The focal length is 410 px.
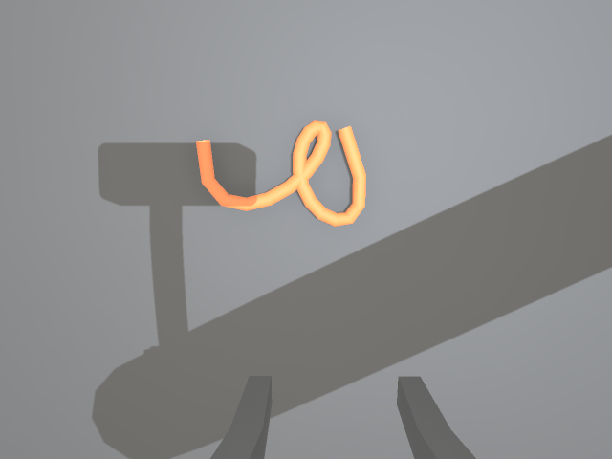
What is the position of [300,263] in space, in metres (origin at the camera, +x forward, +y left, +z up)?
(0.212, 0.003, -0.018)

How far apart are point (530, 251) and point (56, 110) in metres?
0.247

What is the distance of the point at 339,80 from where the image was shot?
0.196 meters

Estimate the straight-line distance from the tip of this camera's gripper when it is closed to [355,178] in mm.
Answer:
97

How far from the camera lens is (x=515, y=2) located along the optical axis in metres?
0.191

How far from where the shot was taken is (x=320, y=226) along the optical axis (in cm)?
20.8

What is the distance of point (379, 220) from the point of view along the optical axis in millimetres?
208

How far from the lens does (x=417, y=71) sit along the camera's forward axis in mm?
196

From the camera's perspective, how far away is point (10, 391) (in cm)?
22.1

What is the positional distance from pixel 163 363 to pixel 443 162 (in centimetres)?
18.1

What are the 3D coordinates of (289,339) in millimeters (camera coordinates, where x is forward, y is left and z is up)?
(219, 9, -59)

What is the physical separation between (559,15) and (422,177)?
0.098m

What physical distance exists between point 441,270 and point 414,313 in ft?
0.089

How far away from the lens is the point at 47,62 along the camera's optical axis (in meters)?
0.191

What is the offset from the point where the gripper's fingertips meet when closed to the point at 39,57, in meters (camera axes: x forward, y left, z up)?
(0.029, 0.136, 0.144)

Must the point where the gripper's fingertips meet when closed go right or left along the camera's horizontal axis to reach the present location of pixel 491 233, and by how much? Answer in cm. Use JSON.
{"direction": "right", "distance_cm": 8.4}

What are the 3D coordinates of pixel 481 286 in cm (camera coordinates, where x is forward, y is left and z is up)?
(21.6, -9.3, -3.0)

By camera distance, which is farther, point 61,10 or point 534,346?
point 534,346

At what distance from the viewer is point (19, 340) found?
21.6 centimetres

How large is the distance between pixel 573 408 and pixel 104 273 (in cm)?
26.7

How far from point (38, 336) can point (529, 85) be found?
28.1 cm

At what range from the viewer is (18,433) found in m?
0.226
